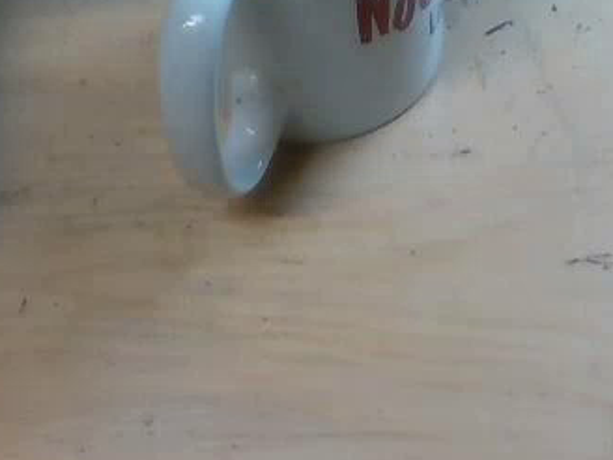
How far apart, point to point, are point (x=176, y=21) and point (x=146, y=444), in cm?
around 11.2 cm
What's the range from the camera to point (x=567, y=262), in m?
around 0.320 m
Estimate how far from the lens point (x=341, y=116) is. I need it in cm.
around 34.6 cm
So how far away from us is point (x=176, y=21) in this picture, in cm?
around 28.1 cm
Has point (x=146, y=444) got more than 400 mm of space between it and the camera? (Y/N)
N
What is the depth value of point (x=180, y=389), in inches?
around 12.3 in
